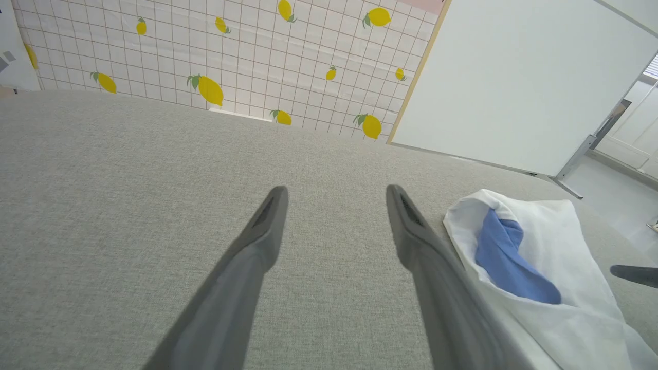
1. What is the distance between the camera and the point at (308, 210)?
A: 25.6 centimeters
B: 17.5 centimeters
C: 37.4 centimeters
A
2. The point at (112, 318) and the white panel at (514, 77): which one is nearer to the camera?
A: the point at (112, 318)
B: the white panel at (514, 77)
A
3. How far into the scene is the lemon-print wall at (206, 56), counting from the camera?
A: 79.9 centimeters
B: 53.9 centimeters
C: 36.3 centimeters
A
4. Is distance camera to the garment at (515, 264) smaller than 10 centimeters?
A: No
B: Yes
A
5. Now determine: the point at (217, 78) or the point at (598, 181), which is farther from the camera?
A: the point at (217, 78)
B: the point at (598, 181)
B
